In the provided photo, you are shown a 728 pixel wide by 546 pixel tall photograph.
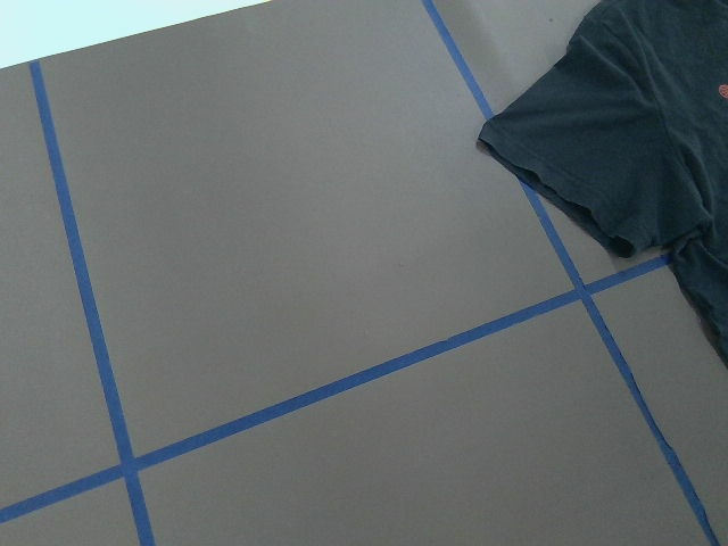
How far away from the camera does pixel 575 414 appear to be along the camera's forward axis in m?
0.439

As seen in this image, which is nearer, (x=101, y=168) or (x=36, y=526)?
(x=36, y=526)

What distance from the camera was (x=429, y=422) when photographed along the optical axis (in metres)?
0.431

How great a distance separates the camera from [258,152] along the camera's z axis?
49.9cm

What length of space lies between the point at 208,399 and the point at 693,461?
39.9 cm

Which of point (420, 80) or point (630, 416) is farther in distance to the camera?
point (420, 80)

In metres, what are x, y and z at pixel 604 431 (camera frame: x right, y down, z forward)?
(0.198, 0.129, 0.436)

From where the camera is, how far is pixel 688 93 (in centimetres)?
54.5

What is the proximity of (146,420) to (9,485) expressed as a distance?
0.108 metres

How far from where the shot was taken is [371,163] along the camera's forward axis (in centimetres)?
50.3

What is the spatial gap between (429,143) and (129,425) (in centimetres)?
36.3

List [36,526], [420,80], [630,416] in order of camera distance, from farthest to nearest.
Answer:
[420,80] → [630,416] → [36,526]

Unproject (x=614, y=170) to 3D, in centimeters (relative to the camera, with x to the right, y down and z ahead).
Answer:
(24.2, -10.3, 51.2)

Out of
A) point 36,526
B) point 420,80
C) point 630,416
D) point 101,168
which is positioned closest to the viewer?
point 36,526

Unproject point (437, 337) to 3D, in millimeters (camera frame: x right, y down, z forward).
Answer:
(62, 53, 454)

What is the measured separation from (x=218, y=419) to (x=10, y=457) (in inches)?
6.24

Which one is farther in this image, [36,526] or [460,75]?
[460,75]

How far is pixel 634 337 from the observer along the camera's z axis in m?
0.464

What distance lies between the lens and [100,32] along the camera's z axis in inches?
20.91

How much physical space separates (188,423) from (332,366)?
0.122m

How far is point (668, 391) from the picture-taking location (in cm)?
45.0

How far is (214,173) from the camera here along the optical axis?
489 mm

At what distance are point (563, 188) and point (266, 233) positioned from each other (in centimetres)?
28.2
